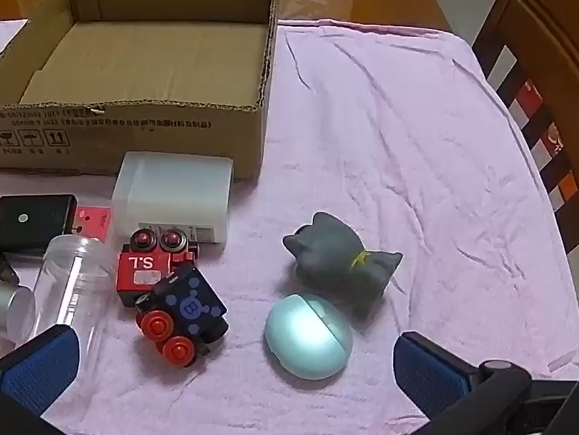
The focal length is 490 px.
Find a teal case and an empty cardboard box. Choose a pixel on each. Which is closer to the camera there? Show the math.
Teal case: at (307, 337), depth ≈ 29.6 cm
Empty cardboard box: at (117, 147), depth ≈ 37.7 cm
Depths: 29.6 < 37.7
Closer to the camera: teal case
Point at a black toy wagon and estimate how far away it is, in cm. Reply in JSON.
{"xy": [183, 318], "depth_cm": 28.8}
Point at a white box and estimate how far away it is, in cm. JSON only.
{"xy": [174, 193], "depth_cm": 34.3}
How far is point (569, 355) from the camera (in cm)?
29.6
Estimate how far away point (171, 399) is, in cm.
29.3
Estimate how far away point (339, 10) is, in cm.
58.3
